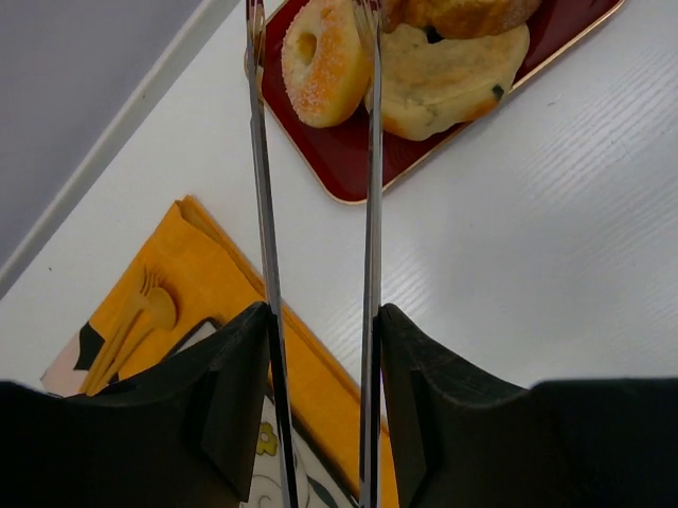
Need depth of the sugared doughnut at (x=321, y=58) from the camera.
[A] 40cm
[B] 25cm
[B]
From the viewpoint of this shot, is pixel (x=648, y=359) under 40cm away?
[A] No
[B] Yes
[B]
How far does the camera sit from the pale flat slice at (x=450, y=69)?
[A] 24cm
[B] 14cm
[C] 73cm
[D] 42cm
[A]
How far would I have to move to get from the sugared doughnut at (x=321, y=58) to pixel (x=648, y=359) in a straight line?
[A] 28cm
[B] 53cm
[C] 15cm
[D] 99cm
[A]
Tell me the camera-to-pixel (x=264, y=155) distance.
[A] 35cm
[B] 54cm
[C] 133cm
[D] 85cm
[A]
